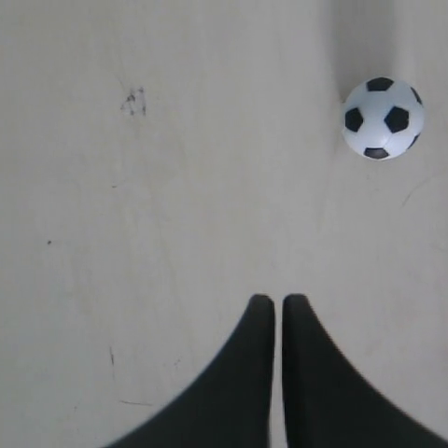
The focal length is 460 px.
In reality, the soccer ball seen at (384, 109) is 3.3 cm wide.
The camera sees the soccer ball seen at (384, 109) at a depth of 18.5 cm.
